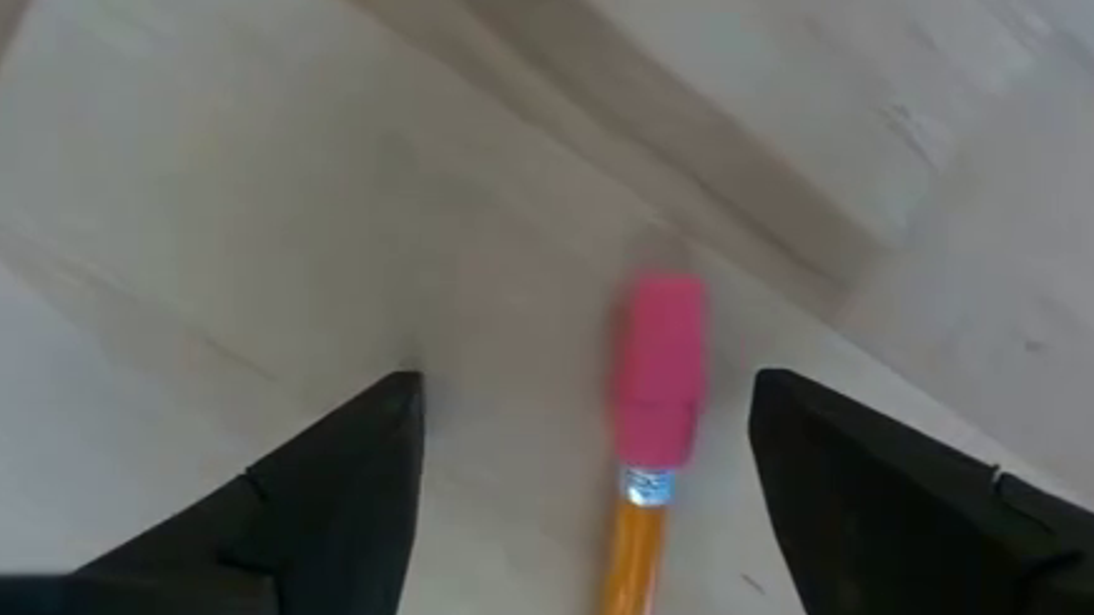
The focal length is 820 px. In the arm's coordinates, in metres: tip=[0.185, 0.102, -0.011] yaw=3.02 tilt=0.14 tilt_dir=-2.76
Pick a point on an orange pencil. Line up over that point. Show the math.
Orange pencil: at (658, 390)
Spot straight below the gripper: (576, 400)
Offset right in the image ≈ 0.011 m
Offset up in the image ≈ 0.002 m
Image right, in the arm's axes = (cos(yaw), sin(yaw)) = (cos(3.02), sin(3.02)) = (-0.993, 0.121)
Image up, in the arm's axes = (-sin(yaw), cos(yaw)) = (-0.121, -0.993)
Move = offset right × image right + offset up × image up = 0.011 × (-0.993, 0.121) + 0.002 × (-0.121, -0.993) = (-0.011, -0.001) m
New position = tip + move = (0.185, 0.102) + (-0.011, -0.001) = (0.174, 0.101) m
Distance to move = √((-0.011)² + (-0.001)²) = 0.011 m
Lined up already (within 0.02 m)? 0.011 < 0.02, so yes
